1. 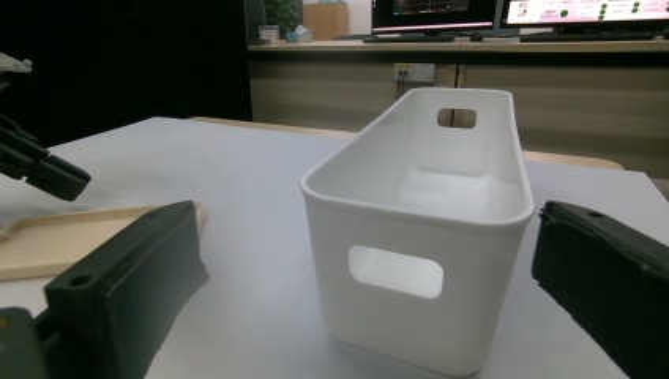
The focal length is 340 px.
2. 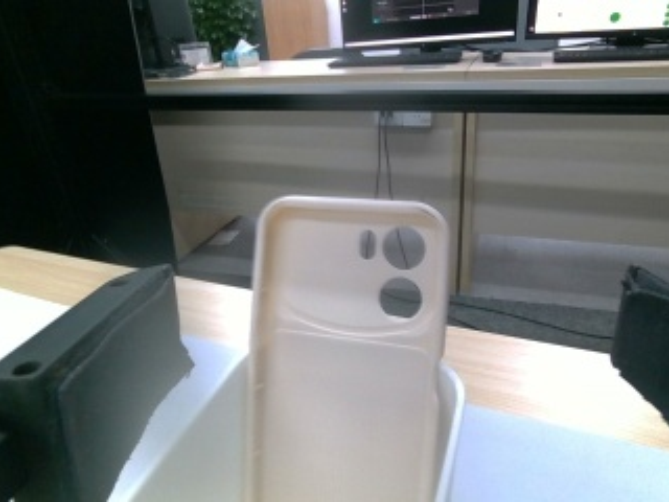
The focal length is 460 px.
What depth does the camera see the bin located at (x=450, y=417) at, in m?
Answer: roughly 0.17 m
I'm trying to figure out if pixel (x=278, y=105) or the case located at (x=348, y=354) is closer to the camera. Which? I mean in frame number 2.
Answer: the case located at (x=348, y=354)
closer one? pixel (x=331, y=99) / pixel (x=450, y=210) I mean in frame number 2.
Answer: pixel (x=331, y=99)
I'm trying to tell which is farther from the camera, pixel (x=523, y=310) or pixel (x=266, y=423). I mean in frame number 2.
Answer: pixel (x=523, y=310)
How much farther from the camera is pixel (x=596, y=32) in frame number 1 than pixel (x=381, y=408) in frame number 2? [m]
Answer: 1.21 m
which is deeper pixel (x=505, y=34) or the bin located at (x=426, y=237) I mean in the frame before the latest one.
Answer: pixel (x=505, y=34)
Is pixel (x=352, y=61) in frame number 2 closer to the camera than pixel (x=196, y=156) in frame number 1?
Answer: no
